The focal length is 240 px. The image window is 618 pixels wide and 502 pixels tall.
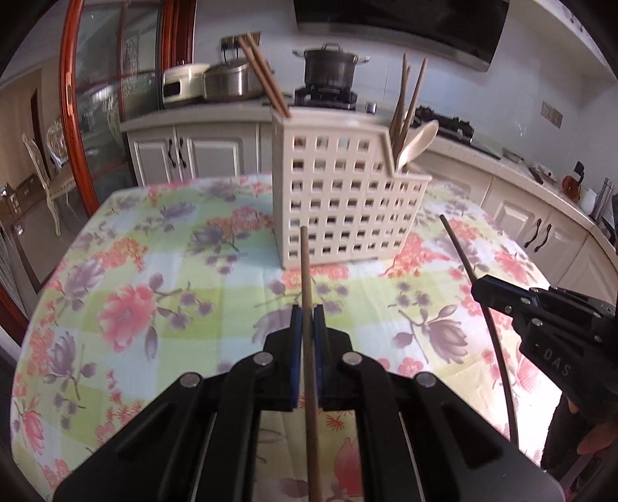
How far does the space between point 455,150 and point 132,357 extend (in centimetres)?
75.9

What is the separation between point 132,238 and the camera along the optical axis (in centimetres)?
26.8

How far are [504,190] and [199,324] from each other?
83.0 cm

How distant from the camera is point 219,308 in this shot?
0.670ft

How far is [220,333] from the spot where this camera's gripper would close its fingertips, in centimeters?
9.7

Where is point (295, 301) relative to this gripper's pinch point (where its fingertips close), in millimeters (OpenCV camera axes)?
(-11, 9, 87)

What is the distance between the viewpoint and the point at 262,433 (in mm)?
127

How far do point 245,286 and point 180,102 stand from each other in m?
1.137

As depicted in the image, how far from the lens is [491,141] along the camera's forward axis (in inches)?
33.92

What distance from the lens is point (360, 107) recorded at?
0.755 metres

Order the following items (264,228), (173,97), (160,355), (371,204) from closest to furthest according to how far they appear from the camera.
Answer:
(160,355) → (371,204) → (264,228) → (173,97)

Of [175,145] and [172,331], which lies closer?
[172,331]

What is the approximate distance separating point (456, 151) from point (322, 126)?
0.564 meters

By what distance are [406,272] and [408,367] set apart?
0.383ft

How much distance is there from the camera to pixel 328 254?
0.799 ft

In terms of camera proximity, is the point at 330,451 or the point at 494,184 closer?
the point at 330,451

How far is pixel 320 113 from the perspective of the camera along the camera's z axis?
8.45 inches

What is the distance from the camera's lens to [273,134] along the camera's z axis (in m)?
0.202

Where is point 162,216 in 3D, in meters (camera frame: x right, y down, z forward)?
(-0.220, -0.058, 0.309)

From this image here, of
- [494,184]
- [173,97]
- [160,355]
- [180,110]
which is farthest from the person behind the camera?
[173,97]

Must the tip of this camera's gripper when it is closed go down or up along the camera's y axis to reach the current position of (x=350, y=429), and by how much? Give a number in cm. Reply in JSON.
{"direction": "down", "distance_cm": 8.8}

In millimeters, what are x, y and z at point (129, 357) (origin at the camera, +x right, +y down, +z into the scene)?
(-156, 90, 150)

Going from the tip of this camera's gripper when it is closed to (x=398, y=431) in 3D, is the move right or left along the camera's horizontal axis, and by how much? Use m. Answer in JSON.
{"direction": "right", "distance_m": 0.023}

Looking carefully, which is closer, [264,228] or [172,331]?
[172,331]

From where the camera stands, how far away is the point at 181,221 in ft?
0.986

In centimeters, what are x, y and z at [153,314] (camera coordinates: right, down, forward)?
(-14.7, 5.7, 18.8)

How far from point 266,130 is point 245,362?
0.736 metres
